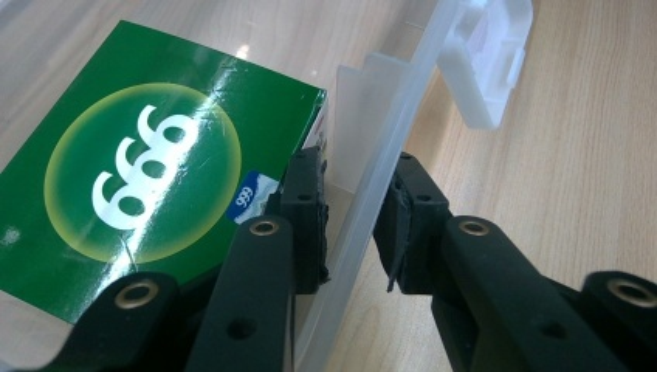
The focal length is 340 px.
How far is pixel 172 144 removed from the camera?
96 millimetres

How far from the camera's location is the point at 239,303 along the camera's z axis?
53 mm

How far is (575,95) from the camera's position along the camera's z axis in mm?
199

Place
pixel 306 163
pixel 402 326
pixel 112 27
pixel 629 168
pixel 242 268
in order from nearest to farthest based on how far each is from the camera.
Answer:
1. pixel 242 268
2. pixel 306 163
3. pixel 402 326
4. pixel 629 168
5. pixel 112 27

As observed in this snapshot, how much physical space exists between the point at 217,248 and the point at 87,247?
3.4cm

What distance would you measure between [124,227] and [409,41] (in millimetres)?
192

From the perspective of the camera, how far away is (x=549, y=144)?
0.187 meters

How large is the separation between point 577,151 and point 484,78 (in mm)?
105

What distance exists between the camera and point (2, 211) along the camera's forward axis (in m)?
0.090

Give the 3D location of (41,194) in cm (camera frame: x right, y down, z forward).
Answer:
(-7.9, 0.2, 9.2)

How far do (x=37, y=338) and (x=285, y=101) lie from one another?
0.514 ft

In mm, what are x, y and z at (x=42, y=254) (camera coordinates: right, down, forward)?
(-74, 18, 87)

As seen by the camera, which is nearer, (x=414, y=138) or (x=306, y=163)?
(x=306, y=163)

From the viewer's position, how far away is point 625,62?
0.207 metres

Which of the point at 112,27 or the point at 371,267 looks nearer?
the point at 371,267

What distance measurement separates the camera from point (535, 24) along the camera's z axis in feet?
0.713

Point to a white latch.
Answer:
(488,62)

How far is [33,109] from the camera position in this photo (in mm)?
191
